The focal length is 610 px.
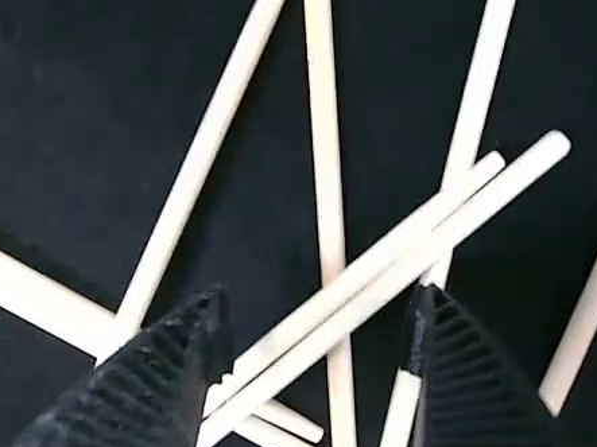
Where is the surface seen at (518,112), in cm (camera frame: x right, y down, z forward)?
(5.0, -2.5, 14.2)

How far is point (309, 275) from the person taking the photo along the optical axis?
0.14m

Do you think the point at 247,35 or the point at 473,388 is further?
the point at 247,35

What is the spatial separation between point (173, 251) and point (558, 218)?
0.09 meters

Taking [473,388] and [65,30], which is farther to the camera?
[65,30]

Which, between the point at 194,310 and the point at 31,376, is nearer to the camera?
the point at 194,310

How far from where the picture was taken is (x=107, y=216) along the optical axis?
0.14m

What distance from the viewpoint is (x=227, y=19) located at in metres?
0.14

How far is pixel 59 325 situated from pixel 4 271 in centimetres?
1.8

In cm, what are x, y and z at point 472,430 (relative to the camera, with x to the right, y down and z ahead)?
(2.5, 3.0, 9.0)

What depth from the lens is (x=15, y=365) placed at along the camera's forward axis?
0.482ft

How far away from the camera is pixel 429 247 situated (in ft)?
0.46

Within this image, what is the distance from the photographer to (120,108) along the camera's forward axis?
0.462 ft

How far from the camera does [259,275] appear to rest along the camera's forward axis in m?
0.14

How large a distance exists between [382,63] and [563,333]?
76mm

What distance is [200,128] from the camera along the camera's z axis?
5.51 inches

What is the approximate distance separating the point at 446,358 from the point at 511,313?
48mm
